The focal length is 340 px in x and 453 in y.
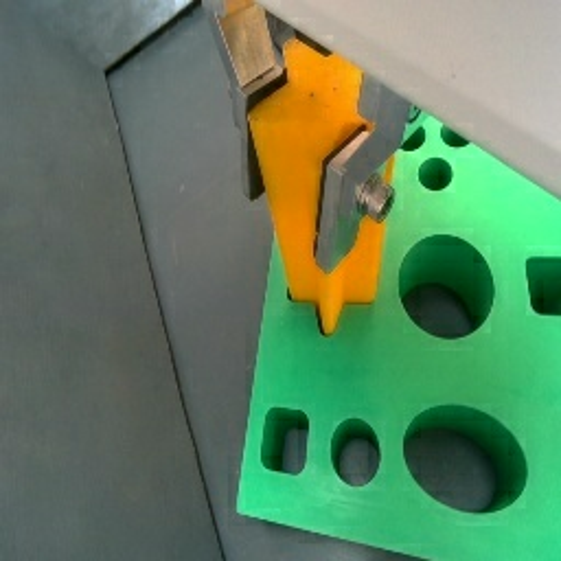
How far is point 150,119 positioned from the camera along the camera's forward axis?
1.388ft

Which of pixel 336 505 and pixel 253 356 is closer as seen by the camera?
pixel 336 505

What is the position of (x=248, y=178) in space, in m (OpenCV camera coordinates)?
(-0.010, -0.032, 0.141)

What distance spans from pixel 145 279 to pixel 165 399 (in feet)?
0.312

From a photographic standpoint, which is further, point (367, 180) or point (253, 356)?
point (253, 356)

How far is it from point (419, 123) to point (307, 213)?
14.6cm

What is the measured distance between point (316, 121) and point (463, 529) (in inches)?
5.80

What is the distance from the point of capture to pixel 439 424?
20.1cm

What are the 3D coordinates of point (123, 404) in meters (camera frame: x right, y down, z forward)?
(-0.108, 0.066, 0.246)

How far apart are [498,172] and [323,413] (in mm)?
155

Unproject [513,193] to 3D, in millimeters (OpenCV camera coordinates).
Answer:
(142, -40, 202)

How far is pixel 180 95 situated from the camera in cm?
42.4

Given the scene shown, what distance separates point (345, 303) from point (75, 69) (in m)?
0.445

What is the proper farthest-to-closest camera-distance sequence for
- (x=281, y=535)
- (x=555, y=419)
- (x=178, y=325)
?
(x=178, y=325), (x=281, y=535), (x=555, y=419)

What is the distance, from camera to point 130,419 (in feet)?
0.796

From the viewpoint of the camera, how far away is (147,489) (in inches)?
8.82

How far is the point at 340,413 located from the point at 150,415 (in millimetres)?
147

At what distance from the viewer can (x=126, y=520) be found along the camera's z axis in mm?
208

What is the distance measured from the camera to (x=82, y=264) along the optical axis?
28.9 cm

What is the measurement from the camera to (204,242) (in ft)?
1.084

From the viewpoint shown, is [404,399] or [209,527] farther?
[209,527]

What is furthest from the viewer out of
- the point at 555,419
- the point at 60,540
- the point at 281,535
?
the point at 281,535

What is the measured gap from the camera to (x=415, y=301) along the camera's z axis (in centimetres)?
23.9
